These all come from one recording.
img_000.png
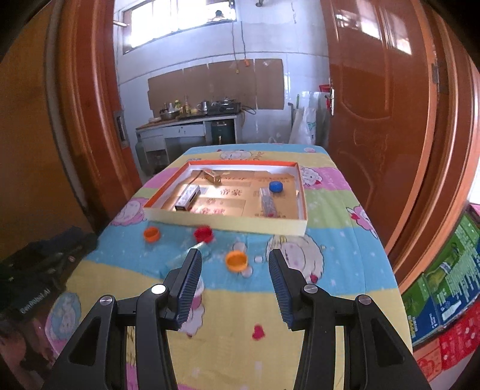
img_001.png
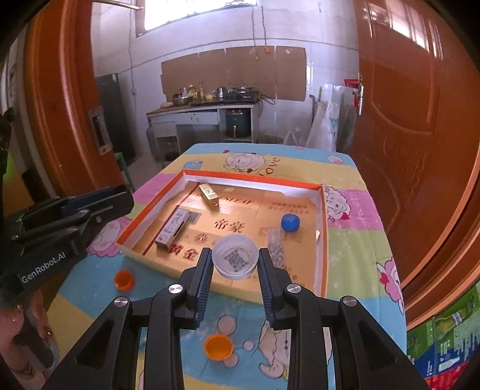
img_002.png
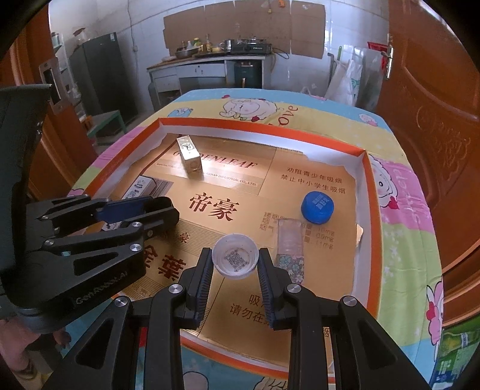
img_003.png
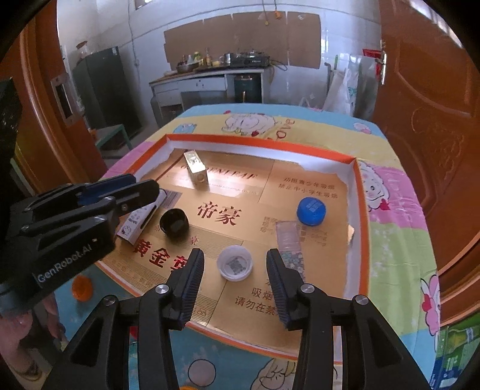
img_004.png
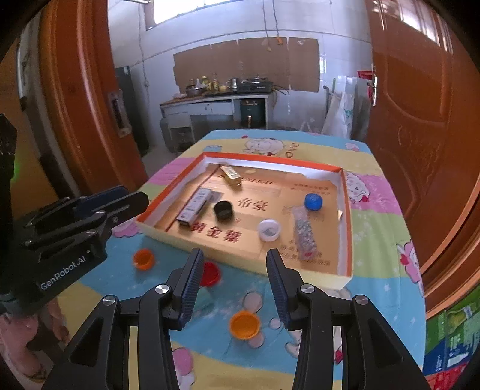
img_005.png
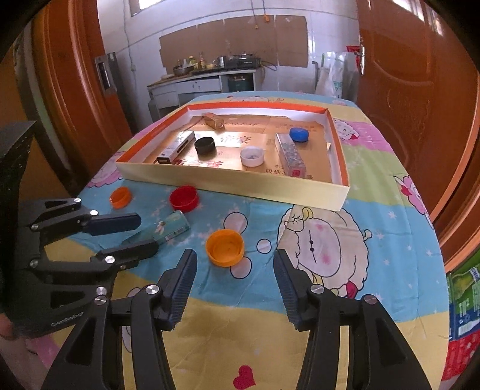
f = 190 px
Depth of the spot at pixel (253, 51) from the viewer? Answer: ~151.0 cm
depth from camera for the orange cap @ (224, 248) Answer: ~14.4 cm
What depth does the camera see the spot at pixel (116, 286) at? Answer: ~13.2 cm
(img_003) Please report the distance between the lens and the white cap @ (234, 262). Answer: ~15.1 cm
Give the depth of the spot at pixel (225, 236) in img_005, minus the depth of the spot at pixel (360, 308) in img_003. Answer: 9.1 cm
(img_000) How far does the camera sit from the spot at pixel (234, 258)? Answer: ~24.7 cm
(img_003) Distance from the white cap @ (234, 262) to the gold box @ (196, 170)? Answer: ~12.6 cm
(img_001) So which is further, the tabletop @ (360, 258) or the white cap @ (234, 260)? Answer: the tabletop
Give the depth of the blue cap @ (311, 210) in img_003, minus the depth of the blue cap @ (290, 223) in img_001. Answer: -10.5 cm
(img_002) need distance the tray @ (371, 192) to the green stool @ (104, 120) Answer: ~166.6 cm
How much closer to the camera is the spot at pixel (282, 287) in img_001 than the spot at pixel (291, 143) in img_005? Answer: 13.6 cm
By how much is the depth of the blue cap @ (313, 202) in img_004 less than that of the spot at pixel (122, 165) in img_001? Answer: 119.1 cm
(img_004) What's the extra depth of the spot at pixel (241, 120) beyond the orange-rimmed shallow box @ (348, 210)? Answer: ~150.5 cm
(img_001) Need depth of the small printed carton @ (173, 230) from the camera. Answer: ~28.1 cm
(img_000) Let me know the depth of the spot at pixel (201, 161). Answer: ~49.5 cm
